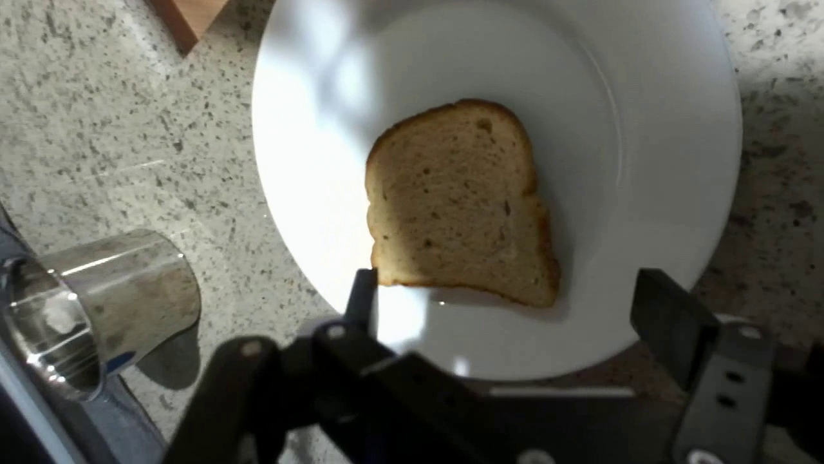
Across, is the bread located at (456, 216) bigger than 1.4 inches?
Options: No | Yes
Yes
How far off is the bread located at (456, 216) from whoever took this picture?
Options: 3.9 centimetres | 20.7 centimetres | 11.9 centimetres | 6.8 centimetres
20.7 centimetres
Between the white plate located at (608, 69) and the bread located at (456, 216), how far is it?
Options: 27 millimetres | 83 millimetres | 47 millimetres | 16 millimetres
83 millimetres
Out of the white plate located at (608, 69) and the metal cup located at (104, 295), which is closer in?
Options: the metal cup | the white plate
the white plate
